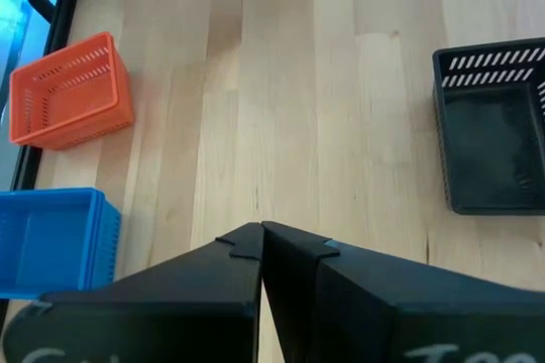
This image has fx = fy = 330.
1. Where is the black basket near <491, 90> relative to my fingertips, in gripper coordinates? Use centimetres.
You'd move 26.4 cm to the right, 3.3 cm up and 25.5 cm forward.
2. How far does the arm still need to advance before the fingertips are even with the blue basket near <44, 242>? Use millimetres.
That'd be 255 mm.
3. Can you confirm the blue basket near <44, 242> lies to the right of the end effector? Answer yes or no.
No
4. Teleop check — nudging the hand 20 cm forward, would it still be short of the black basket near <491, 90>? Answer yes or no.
Yes
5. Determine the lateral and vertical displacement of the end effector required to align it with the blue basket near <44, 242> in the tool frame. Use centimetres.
In the tool frame, pointing the fingers straight at the blue basket near <44, 242> calls for a shift of 23.7 cm to the left and 14.9 cm down.
